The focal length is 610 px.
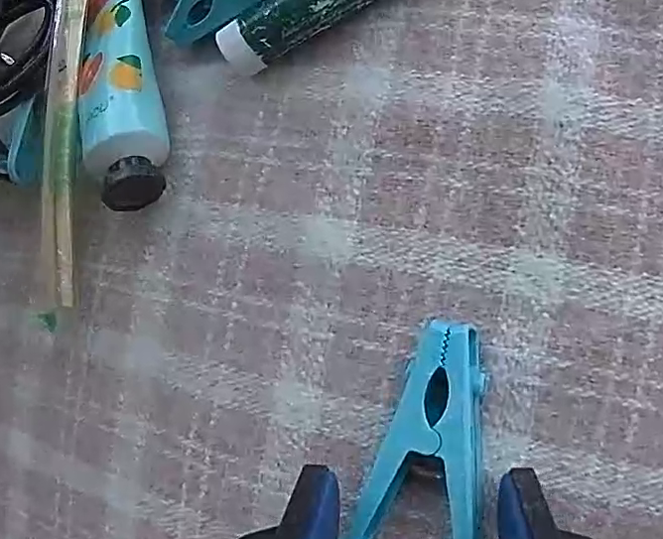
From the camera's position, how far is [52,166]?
0.518 feet

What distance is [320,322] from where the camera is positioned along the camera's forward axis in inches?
5.52

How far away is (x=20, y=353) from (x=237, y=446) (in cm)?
8.8

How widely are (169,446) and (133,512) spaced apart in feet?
0.080

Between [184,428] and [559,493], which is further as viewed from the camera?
[184,428]

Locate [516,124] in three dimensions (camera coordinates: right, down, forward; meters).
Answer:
(0.040, -0.033, 0.128)

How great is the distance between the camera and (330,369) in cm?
13.8

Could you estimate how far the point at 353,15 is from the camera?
0.488 ft

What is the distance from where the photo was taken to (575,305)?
0.390 feet

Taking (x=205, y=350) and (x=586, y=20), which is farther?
(x=205, y=350)

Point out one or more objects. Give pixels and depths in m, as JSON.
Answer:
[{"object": "blue clothespin", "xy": [436, 438], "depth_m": 0.115}]

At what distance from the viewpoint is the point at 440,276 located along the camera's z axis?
131 millimetres

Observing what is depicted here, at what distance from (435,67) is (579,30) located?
0.116ft

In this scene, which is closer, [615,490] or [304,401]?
[615,490]

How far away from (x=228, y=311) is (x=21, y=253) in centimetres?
8.8

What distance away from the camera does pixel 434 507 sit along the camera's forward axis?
0.124 m

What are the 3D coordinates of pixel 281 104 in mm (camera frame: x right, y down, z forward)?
(-13, -42, 153)

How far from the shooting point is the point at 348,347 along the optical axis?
13.7 cm
